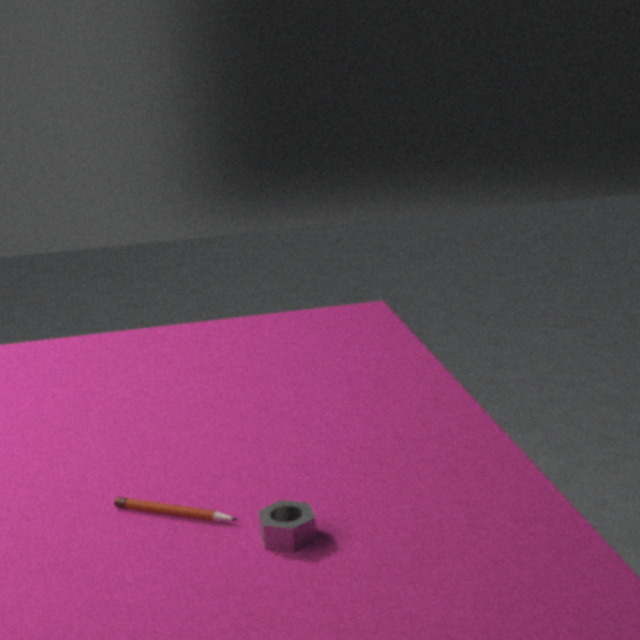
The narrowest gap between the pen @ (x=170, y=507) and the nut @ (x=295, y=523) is 0.9 in.
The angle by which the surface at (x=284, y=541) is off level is 90 deg.
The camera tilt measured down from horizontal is 19 deg.
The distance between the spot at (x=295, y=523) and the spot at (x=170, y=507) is 4.5 in.
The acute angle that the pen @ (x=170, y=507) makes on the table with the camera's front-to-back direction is 69 deg.
